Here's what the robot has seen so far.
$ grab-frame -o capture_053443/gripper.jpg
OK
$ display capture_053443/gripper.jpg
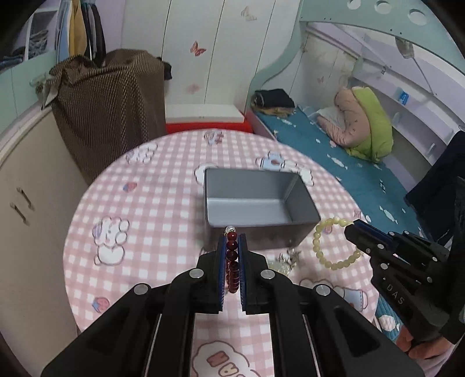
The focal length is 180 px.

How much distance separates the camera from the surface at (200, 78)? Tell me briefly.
Estimated at 1.241 metres.

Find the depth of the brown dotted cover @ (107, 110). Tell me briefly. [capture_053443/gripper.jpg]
It's about 0.571 metres away.

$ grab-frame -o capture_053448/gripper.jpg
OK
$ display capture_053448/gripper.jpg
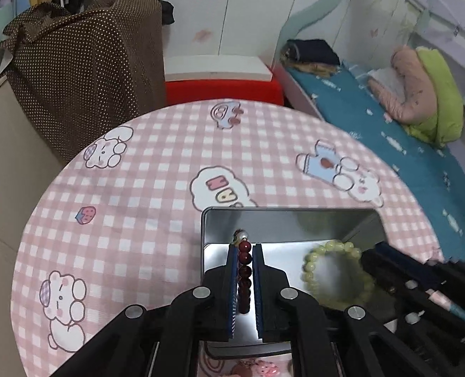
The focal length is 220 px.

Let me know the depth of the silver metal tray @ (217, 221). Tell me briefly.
Around 0.155 metres.

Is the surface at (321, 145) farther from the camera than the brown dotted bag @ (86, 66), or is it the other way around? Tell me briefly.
The brown dotted bag @ (86, 66) sits farther back.

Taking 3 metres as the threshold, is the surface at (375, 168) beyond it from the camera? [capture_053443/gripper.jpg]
Nope.

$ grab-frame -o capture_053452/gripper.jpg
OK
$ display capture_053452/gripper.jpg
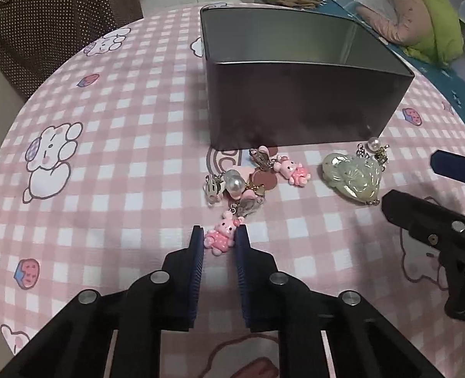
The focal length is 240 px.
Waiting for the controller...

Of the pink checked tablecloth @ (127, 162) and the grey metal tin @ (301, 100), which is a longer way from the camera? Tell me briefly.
the pink checked tablecloth

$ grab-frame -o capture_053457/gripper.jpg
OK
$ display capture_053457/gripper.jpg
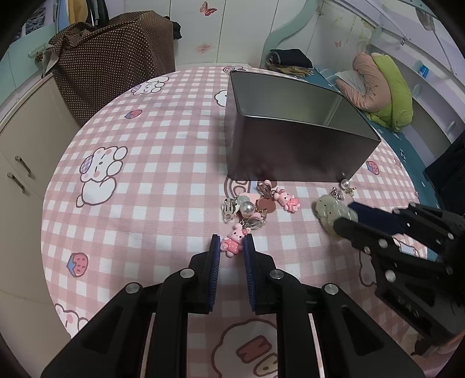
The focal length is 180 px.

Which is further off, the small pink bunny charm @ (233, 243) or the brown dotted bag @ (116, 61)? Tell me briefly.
Probably the brown dotted bag.

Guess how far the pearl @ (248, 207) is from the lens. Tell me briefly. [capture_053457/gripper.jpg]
Close to 0.139 metres.

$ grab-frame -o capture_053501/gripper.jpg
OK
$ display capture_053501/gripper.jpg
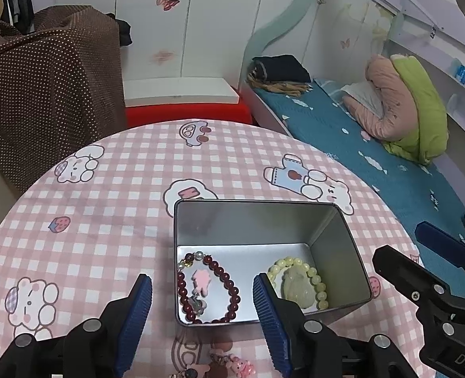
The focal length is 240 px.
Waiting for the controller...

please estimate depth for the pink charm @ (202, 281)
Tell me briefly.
It's roughly 0.198 metres from the lens.

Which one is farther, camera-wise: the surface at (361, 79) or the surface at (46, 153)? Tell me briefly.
It's the surface at (361, 79).

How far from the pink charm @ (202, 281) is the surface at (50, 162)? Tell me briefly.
Close to 0.774 metres.

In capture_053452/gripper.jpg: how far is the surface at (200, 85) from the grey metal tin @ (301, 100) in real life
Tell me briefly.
The distance is about 0.105 metres.

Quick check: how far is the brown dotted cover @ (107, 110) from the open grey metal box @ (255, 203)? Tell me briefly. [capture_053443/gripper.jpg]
It's about 0.742 metres.

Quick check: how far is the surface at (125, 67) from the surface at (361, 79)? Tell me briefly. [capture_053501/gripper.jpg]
Approximately 1.744 metres.

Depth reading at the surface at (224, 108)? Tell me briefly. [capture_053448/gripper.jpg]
0.321 metres.

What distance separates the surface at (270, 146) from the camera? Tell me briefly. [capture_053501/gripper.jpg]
Somewhere near 0.377 metres.

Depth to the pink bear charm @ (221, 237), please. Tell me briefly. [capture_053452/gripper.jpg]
It's 0.131 metres away.

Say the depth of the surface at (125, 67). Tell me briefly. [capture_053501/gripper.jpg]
Its depth is about 1.222 metres.

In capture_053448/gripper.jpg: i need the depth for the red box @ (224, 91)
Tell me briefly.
Its depth is about 1.124 metres.

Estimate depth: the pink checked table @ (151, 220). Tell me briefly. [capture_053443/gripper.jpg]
Around 0.245 metres.

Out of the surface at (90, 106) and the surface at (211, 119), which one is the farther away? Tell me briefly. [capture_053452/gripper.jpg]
The surface at (90, 106), by depth.

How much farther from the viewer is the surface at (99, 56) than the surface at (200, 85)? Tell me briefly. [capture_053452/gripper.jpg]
0.035 metres more distance.

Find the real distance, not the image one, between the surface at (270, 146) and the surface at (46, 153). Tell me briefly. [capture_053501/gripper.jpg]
Around 0.723 metres.

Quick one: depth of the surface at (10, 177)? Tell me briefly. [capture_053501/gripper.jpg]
The depth is 0.670 metres.

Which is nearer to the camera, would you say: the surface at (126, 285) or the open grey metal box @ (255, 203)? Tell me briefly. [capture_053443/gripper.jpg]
The surface at (126, 285) is in front.

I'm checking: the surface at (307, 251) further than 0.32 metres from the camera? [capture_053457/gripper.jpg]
Nope.

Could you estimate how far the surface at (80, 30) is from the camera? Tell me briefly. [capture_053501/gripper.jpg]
Roughly 0.513 metres from the viewpoint.

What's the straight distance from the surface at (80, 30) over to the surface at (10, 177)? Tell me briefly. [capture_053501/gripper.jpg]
Roughly 0.625 metres in a straight line.

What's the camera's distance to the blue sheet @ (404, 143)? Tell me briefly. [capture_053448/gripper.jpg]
About 0.886 metres from the camera.

